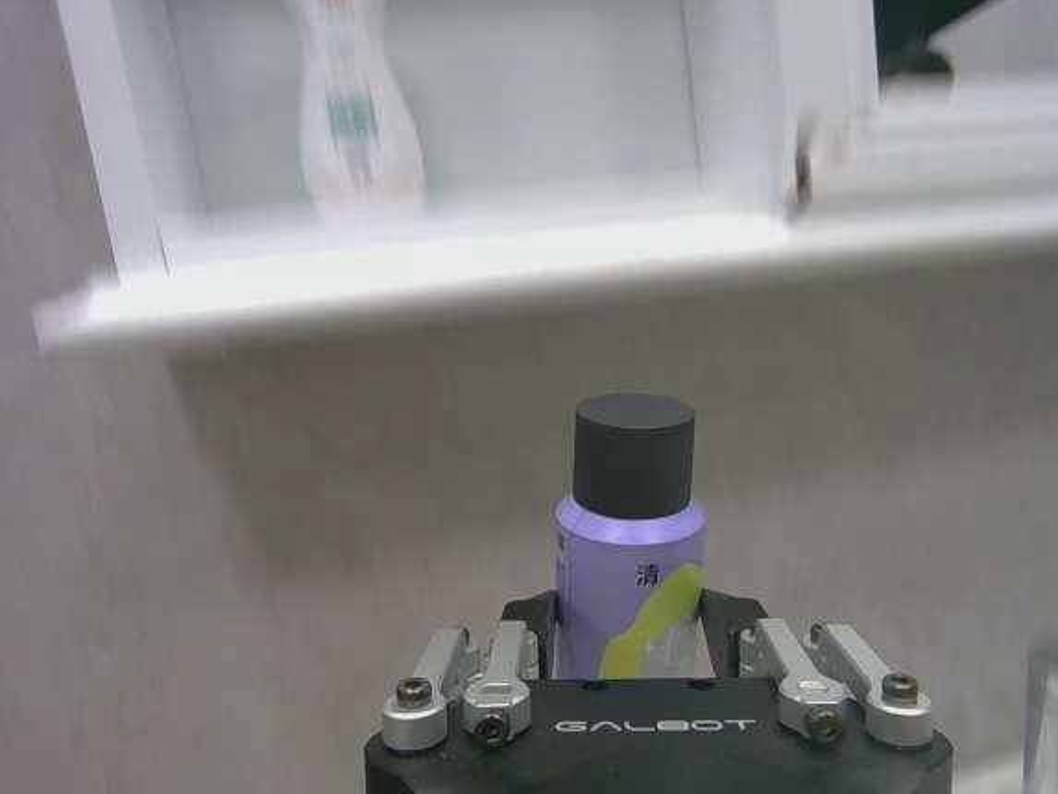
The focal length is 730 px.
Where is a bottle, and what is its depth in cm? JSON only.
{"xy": [359, 139], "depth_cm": 33.0}
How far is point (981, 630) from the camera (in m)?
0.530
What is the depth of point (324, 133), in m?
0.326
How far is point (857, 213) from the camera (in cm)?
33.6
